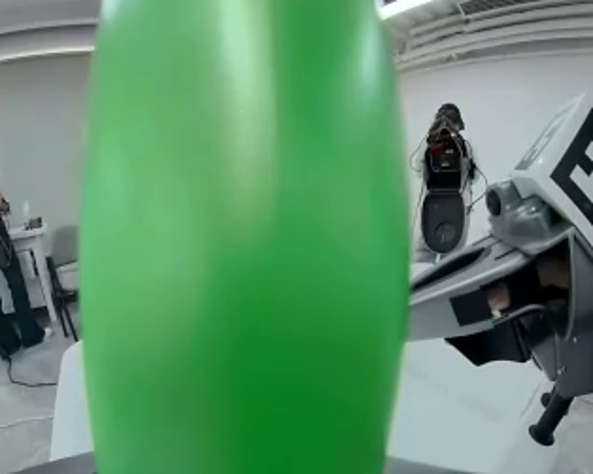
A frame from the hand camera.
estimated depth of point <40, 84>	6.2 ft
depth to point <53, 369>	3.6 ft
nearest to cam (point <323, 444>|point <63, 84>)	point <323, 444>
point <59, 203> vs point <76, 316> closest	point <76, 316>
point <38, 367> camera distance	3.5 ft
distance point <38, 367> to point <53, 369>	0.4 ft
